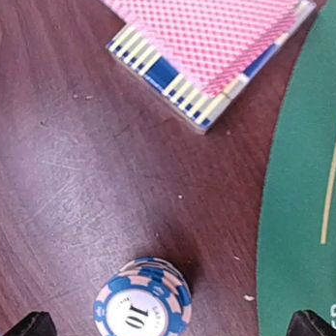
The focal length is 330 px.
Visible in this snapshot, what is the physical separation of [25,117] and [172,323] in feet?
0.45

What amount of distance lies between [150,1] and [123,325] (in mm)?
145

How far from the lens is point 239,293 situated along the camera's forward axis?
0.539ft

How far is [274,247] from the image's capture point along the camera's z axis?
16.1 cm

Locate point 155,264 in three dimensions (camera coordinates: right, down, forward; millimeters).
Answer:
(-6, 47, 154)

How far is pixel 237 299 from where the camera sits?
16.4cm

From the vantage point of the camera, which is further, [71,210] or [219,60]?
[71,210]

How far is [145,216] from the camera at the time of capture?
0.17 metres

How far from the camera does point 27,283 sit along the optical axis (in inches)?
6.88

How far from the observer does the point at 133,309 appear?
13.2 centimetres

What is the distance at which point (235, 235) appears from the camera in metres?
0.17

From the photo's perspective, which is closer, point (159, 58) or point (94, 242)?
point (159, 58)

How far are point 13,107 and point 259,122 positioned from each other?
0.14 meters

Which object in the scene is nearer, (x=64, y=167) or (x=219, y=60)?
(x=219, y=60)

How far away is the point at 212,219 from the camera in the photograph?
167 millimetres

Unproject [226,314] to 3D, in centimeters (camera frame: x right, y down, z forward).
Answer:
(3.1, 7.9, 16.5)

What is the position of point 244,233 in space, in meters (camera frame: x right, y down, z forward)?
(0.040, 0.034, 0.165)

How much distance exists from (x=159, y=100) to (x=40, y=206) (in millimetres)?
88

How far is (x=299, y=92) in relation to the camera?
0.531ft

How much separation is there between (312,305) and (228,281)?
5.0 cm

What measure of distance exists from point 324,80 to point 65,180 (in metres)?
0.15
